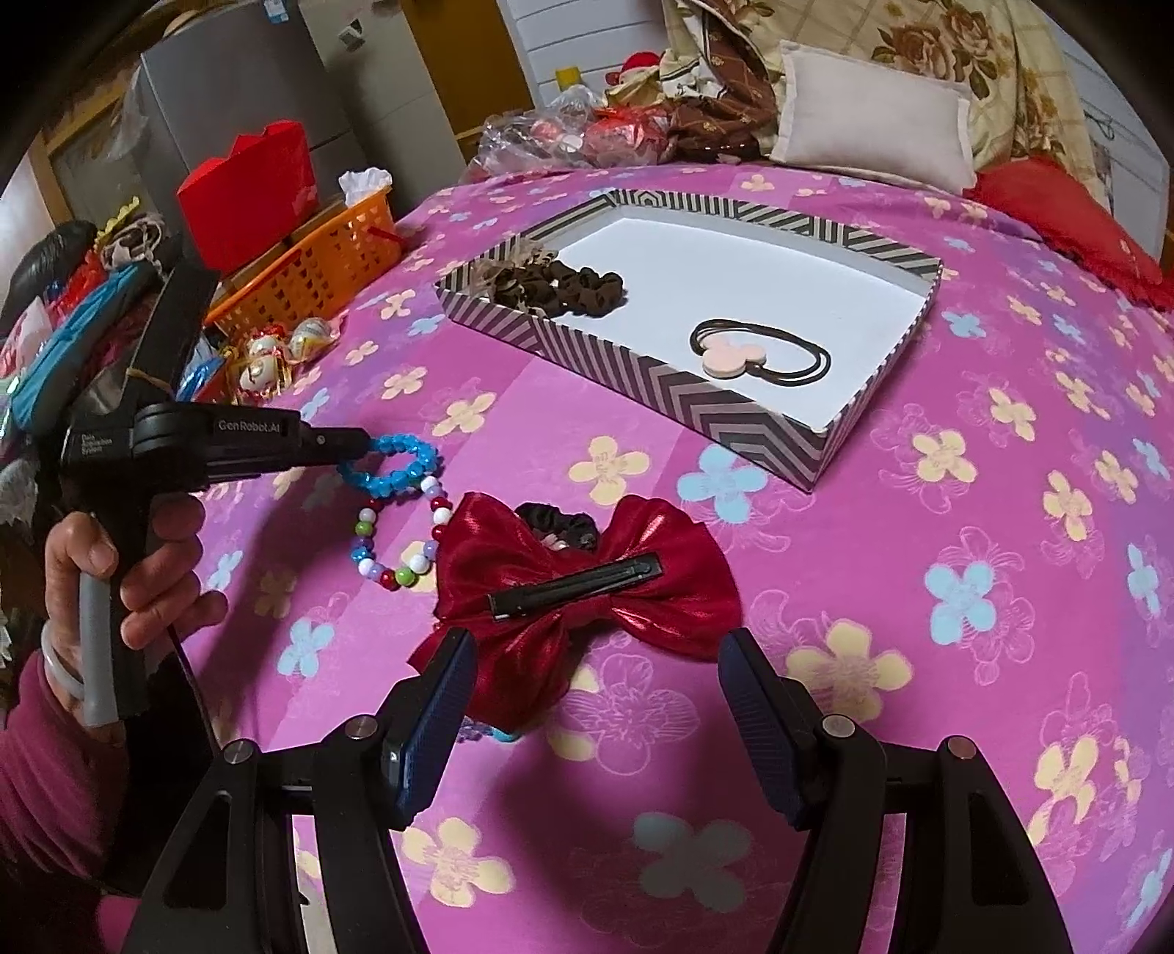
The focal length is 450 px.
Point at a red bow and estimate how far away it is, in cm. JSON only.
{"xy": [682, 610], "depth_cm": 14.5}
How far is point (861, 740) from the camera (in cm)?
6.5
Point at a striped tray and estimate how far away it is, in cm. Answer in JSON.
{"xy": [797, 452], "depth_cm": 16.1}
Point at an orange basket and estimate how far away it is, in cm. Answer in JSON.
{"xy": [315, 279], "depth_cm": 44.5}
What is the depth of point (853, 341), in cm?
22.2
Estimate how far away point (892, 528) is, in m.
0.158
